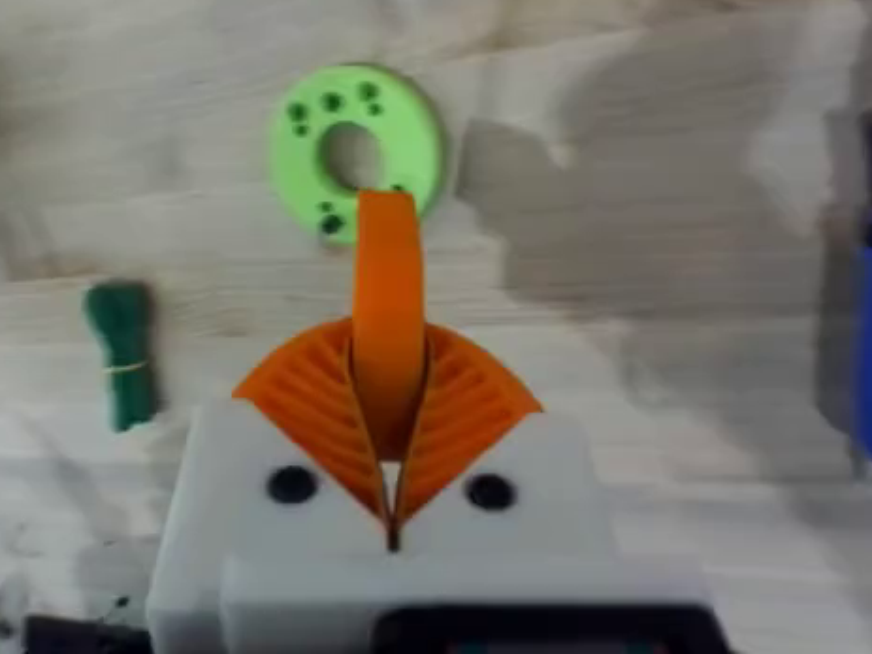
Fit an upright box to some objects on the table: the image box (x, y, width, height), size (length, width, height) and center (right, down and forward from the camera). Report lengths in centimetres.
lime green plastic ring: [269, 64, 174, 179]; [8.8, 8.0, 2.1]; [-4.0, -9.1, 34.6] cm
green wire bundle: [85, 281, 73, 152]; [9.4, 2.7, 2.7]; [-19.1, 1.7, 42.1] cm

